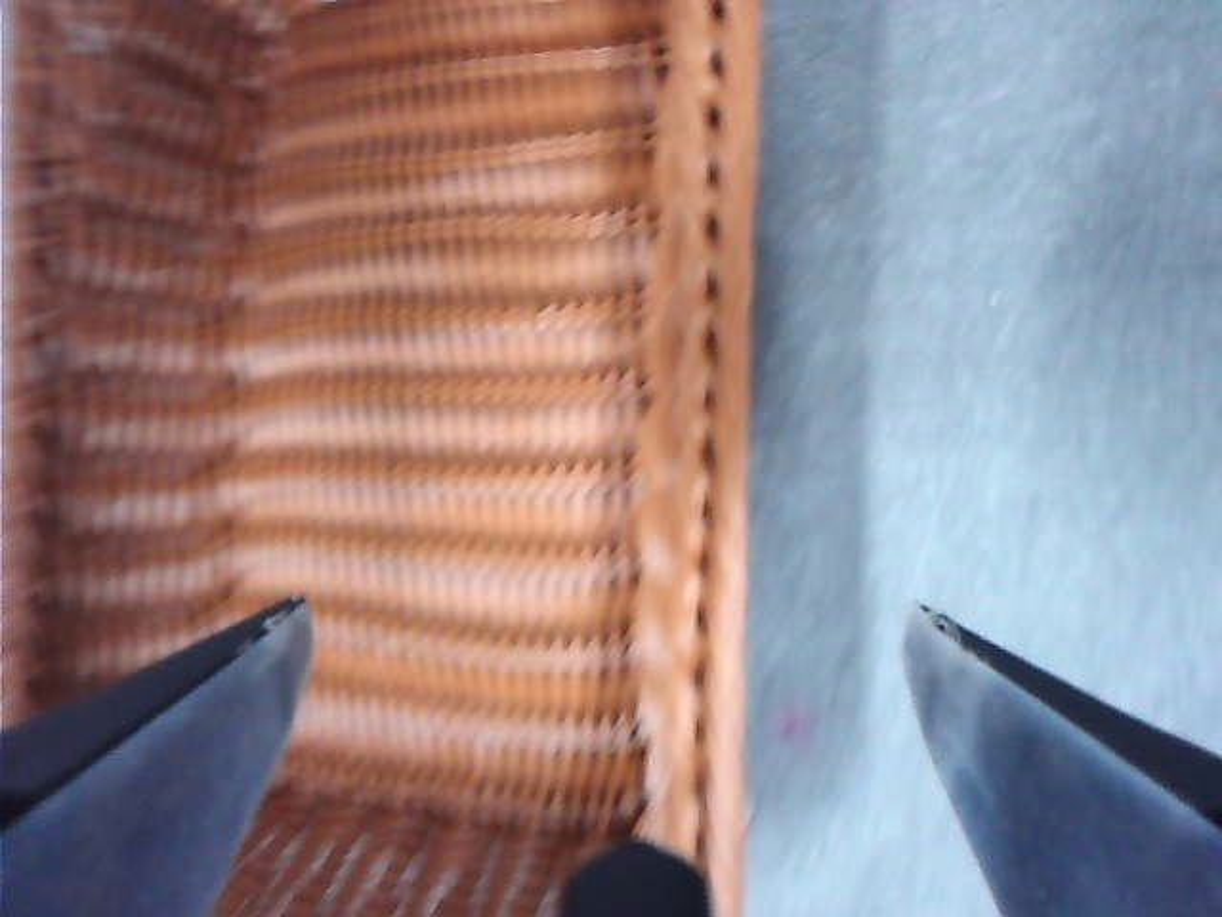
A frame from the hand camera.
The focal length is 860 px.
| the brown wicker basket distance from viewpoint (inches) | 10 |
